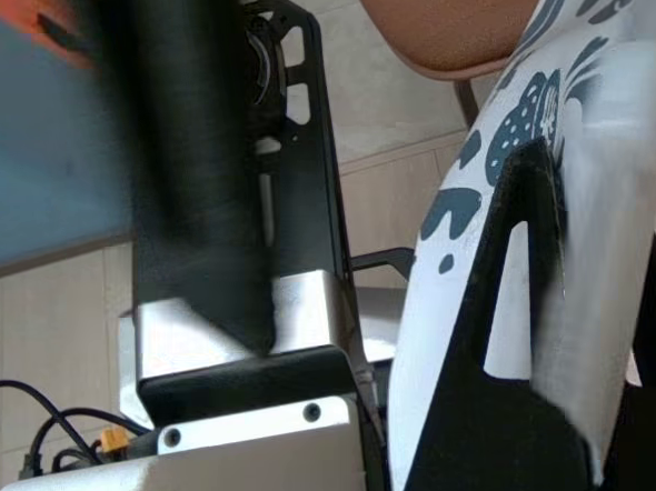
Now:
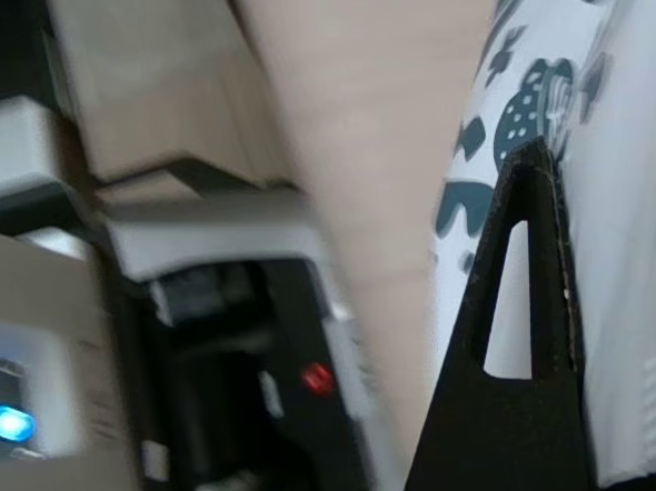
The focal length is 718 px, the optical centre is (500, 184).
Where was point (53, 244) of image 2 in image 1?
[337, 415]
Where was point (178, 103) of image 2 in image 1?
[397, 178]
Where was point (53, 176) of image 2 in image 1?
[336, 344]
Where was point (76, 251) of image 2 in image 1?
[348, 416]
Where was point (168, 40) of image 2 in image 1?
[394, 116]
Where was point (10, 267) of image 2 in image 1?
[312, 460]
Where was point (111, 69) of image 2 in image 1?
[342, 139]
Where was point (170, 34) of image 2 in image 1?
[396, 111]
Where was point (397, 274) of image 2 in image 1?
out of view
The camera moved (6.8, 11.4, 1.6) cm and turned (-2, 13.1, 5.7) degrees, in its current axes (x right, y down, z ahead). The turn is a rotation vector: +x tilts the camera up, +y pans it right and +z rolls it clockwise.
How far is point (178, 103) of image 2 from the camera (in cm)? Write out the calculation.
Match in image 1: (397, 178)
Lens distortion: small
Corrected for the turn = (397, 178) rotated by (2, -13.1, -5.7) degrees = (219, 171)
Parallax in y = 171 - 103 = 68 px
Pixels from centre = 171 - 184 = -13 px
Depth = (focal length * move down - pixels from centre * move ahead) / parallax = (718 * 11.4 - (-13) * 1.6) / 68 = (8185.2 - (-20.8)) / 68 = 8206 / 68 = 120.7 cm
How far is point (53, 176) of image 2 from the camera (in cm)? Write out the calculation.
Match in image 1: (336, 344)
Lens distortion: small
Corrected for the turn = (336, 344) rotated by (2, -13.1, -5.7) degrees = (170, 355)
Parallax in y = 355 - 176 = 179 px
Pixels from centre = 355 - 184 = 171 px
Depth = (focal length * move down - pixels from centre * move ahead) / parallax = (718 * 11.4 - 171 * 1.6) / 179 = (8185.2 - 273.6) / 179 = 7911.6 / 179 = 44.2 cm
